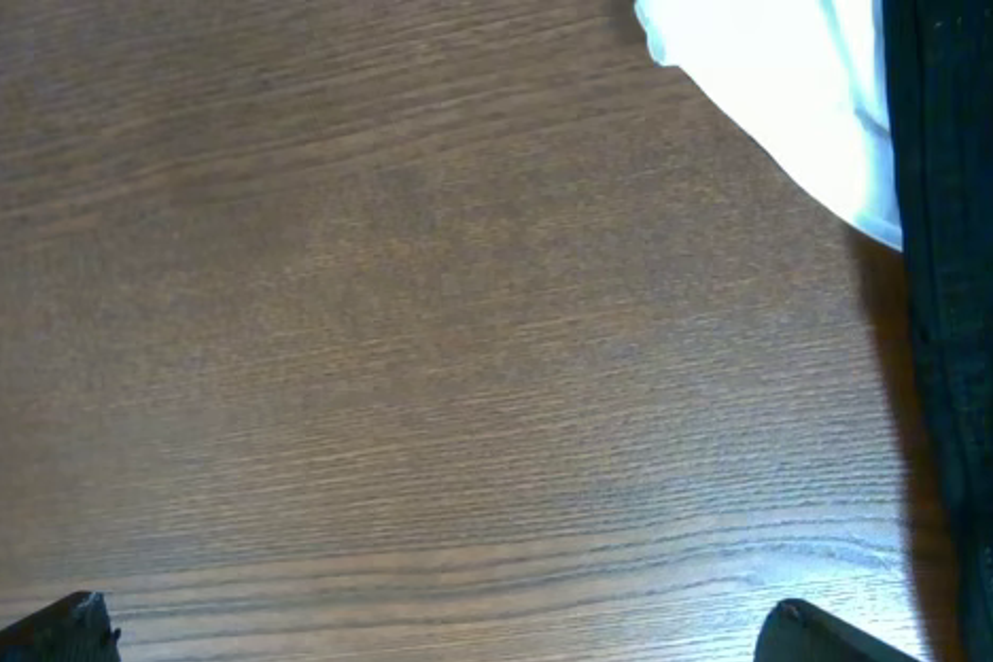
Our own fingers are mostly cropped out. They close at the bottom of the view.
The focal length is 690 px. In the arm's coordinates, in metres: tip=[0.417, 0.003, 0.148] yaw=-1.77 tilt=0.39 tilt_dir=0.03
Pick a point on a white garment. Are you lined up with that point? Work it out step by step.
White garment: pixel (784, 56)
Where the gripper would land: (476, 451)
Offset right in the picture: about 0.101 m
Offset up in the picture: about 0.136 m
Picture right, in the arm's axes = (cos(yaw), sin(yaw)) = (cos(-1.77), sin(-1.77)) = (-0.198, -0.980)
Picture up, in the arm's axes = (-sin(yaw), cos(yaw)) = (0.980, -0.198)
Move = offset right * picture right + offset up * picture up = 0.101 * (-0.198, -0.980) + 0.136 * (0.980, -0.198) = (0.113, -0.126) m
Target = tip + move = (0.417, 0.003) + (0.113, -0.126) = (0.530, -0.123) m
Length of the move = sqrt(0.113^2 + (-0.126)^2) = 0.169 m
Lined up (within 0.02 m)? 0.169 >= 0.02, so no
